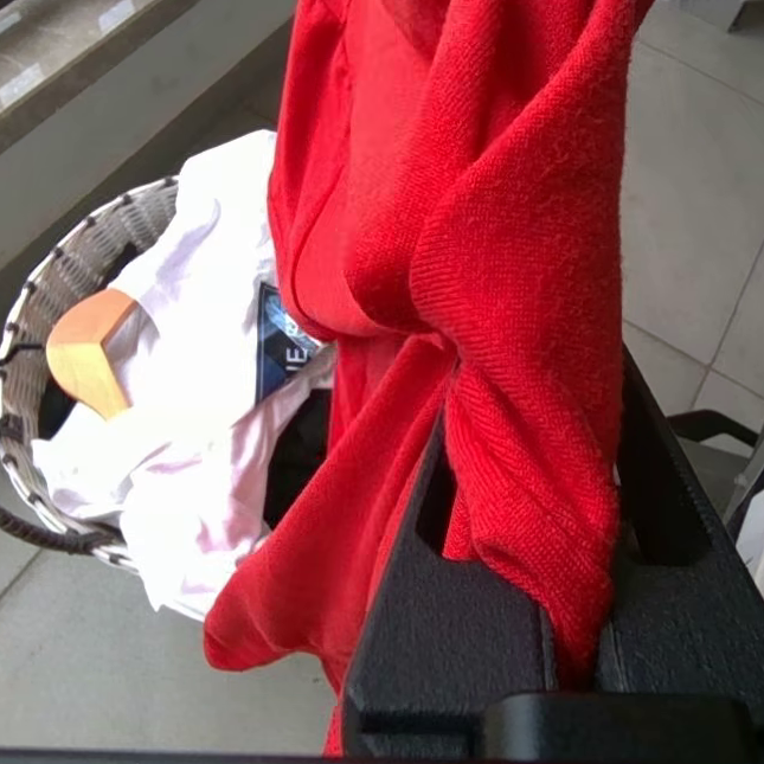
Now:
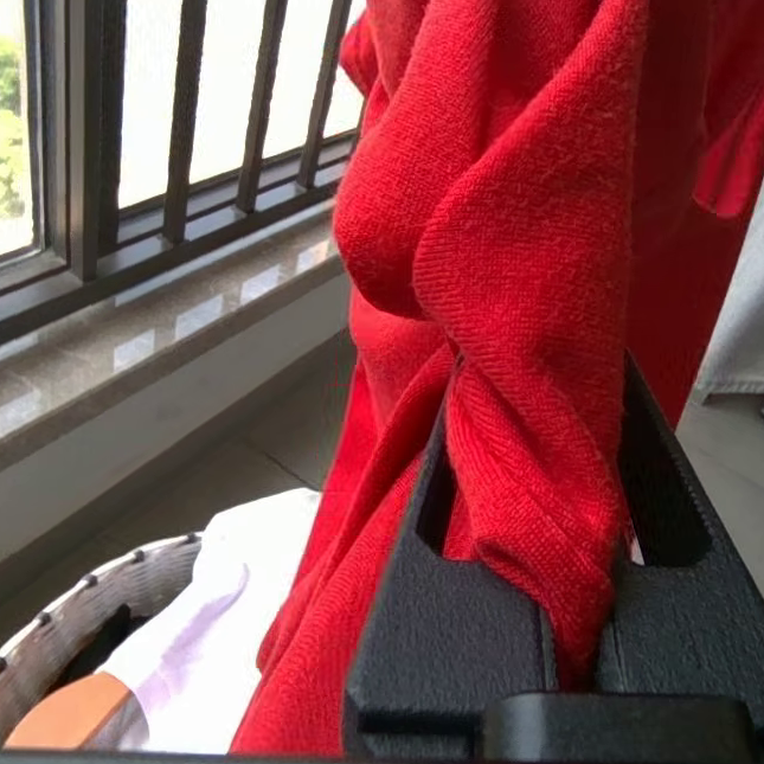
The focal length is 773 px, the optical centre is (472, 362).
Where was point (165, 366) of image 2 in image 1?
[140, 33]
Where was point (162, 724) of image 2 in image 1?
[166, 325]
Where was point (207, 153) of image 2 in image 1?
out of view
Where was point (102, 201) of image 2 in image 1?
out of view
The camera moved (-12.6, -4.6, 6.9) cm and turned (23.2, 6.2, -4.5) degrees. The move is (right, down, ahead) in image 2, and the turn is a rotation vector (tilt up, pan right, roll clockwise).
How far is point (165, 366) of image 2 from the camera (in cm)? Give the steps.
Match in image 1: (140, 33)
Lens distortion: small
Without the rotation = (140, 33) rotated by (-23.2, -6.2, 4.5) degrees = (85, 330)
Disparity in x = 85 − 165 = -80 px
Pixels from centre = 85 − 472 = -387 px
Depth = (focal length × move right − pixels from centre × move ahead) / disparity = (773 × (-12.6) − (-387) × 6.9) / (-80) = (-9739.8 − (-2670.3)) / (-80) = -7069.5 / (-80) = 88.4 cm
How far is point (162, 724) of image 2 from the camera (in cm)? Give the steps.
Match in image 1: (166, 325)
Lens distortion: small
Without the rotation = (166, 325) rotated by (-23.2, -6.2, 4.5) degrees = (32, 626)
Disparity in x = 32 − 162 = -130 px
Pixels from centre = 32 − 472 = -440 px
Depth = (focal length × move right − pixels from centre × move ahead) / disparity = (773 × (-12.6) − (-440) × 6.9) / (-130) = (-9739.8 − (-3036)) / (-130) = -6703.8 / (-130) = 51.6 cm
